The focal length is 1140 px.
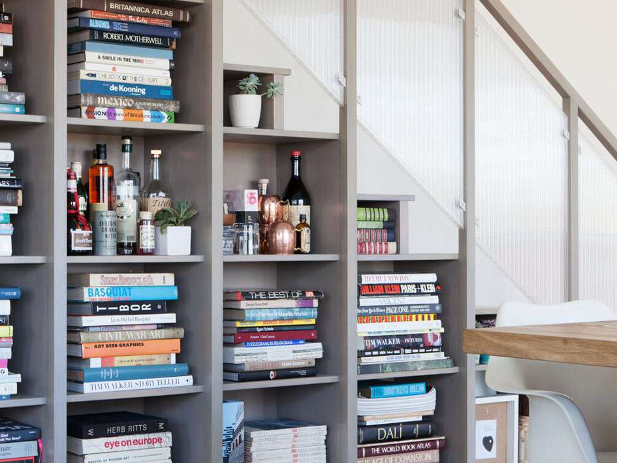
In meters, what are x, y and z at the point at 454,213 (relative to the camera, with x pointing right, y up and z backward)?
(0.52, 0.06, -4.05)

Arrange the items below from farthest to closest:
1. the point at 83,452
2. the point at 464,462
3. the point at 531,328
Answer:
1. the point at 464,462
2. the point at 83,452
3. the point at 531,328

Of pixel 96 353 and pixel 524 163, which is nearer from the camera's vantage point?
pixel 96 353

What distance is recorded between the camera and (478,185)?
412cm

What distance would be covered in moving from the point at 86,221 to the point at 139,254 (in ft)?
0.62

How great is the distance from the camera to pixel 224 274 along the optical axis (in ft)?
12.6

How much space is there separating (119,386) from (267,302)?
58cm

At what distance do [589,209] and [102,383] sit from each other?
213 cm

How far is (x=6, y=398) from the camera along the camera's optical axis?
3.06 meters

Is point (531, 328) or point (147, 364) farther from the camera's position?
point (147, 364)

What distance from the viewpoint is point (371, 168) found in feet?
16.1

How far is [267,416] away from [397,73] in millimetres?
1255

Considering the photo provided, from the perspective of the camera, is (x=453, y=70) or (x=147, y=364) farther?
(x=453, y=70)

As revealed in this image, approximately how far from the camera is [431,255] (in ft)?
13.1

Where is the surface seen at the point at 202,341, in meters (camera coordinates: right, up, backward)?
(-0.32, -0.33, -3.43)

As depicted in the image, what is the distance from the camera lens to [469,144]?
4054 millimetres

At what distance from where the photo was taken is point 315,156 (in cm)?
382

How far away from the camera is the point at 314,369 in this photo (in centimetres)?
374

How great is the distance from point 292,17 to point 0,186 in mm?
1117

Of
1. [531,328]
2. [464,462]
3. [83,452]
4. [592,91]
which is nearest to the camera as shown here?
[531,328]

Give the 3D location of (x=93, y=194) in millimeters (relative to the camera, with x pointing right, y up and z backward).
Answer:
(-630, 107, -3328)

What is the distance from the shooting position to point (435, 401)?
4067mm

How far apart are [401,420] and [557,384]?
1.20 meters
